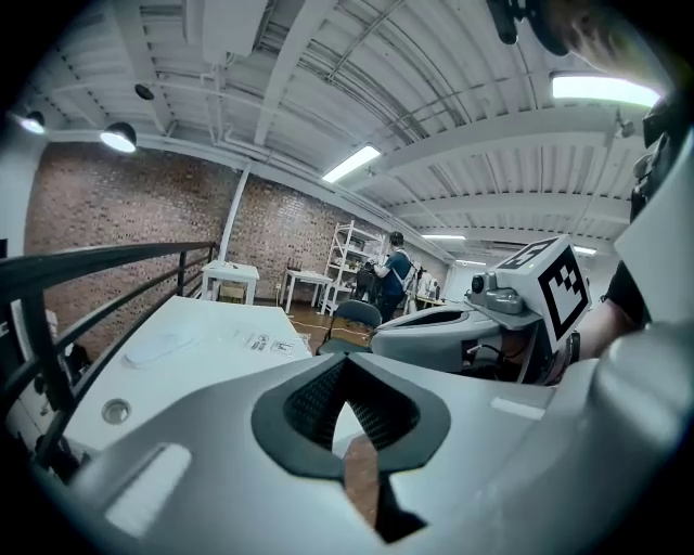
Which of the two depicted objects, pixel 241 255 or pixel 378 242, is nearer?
pixel 241 255

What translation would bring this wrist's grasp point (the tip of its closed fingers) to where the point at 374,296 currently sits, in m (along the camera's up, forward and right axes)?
(-0.346, 2.646, 0.454)

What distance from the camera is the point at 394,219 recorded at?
3863 millimetres

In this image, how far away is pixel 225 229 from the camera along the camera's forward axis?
229.3 centimetres

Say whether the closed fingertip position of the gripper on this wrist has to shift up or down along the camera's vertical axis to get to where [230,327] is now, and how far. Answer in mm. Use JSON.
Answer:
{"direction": "down", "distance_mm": 158}

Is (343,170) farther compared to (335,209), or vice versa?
(335,209)

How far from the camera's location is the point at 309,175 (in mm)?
2623

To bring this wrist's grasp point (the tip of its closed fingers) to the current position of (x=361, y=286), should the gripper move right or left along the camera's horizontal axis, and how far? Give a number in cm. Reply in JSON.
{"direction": "right", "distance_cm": 23.6}

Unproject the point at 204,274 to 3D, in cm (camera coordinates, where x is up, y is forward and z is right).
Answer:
(-1.6, 128.6, -138.4)

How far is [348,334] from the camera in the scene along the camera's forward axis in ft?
8.33

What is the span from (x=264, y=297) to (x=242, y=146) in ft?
8.76

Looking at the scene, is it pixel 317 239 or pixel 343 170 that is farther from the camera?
pixel 317 239

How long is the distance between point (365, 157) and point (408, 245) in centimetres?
340.1

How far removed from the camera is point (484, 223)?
3.11 m

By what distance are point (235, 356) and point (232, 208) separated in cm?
278.3

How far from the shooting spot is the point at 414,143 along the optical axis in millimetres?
1724

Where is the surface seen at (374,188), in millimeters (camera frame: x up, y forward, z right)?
(1859, 3305, 587)

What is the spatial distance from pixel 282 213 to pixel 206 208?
4.439 feet

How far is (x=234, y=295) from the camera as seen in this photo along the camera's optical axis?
93.07 inches

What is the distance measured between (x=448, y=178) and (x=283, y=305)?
3729 millimetres

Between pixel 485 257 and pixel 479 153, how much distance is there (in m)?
3.66

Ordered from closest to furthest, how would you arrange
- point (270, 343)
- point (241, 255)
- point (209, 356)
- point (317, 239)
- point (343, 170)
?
point (209, 356)
point (270, 343)
point (343, 170)
point (241, 255)
point (317, 239)

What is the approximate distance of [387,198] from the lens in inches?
144.59

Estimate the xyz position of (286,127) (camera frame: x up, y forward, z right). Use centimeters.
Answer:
(216.1, 185.7, -89.9)

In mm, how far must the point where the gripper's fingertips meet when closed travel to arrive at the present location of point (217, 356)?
492

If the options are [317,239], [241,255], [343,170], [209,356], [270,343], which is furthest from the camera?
[317,239]

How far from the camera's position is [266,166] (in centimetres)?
249.5
